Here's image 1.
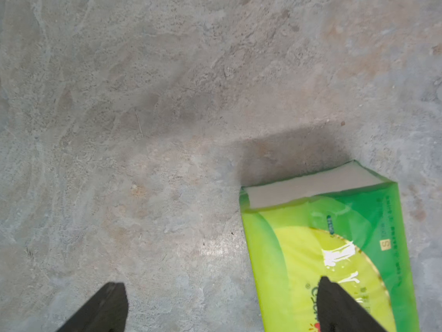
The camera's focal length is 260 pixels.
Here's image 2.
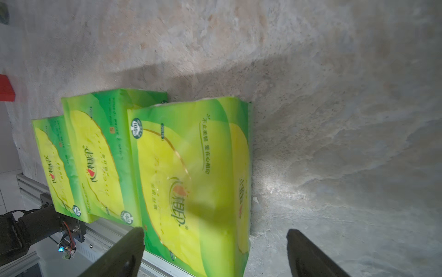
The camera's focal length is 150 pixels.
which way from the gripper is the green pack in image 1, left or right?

right

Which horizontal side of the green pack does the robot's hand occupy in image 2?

right

